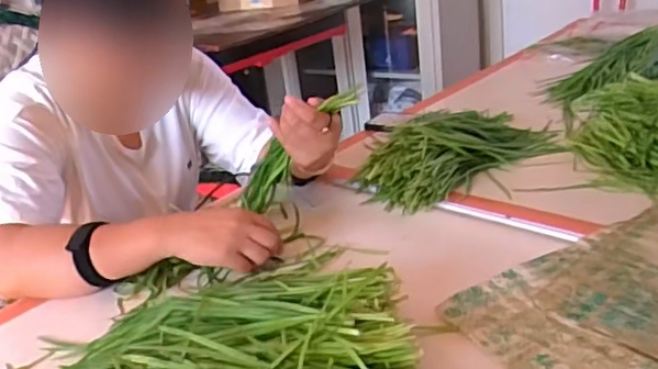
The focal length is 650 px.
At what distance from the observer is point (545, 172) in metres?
0.904

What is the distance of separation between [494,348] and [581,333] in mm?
80

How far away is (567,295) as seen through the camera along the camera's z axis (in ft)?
2.081

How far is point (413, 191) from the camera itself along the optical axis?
86.1 centimetres

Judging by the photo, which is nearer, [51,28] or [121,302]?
[121,302]

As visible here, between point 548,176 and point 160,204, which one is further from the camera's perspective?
point 160,204

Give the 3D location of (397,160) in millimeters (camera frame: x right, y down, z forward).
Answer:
(91, -32, 871)

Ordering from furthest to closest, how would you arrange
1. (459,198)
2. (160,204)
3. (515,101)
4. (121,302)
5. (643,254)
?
(515,101)
(160,204)
(459,198)
(121,302)
(643,254)

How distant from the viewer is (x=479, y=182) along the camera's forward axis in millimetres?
897

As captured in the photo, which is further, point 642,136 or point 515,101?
point 515,101

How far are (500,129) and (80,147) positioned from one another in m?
0.632

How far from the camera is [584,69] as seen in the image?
1.234m

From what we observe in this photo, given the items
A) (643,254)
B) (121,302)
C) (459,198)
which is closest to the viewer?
(643,254)

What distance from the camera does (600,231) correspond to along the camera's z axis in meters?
0.730

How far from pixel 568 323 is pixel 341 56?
2211 mm

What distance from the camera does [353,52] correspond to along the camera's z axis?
269.6 centimetres

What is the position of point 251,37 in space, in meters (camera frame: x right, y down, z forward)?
(-0.241, -0.454, 2.016)

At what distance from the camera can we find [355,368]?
52.5 cm

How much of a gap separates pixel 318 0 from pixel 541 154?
175.4 cm

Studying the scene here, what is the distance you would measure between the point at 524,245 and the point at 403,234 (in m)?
0.142

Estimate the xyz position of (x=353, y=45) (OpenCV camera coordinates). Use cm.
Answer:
(9.9, -57.0, 267.3)

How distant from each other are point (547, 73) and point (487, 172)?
0.502 m

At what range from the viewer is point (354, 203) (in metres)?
0.888
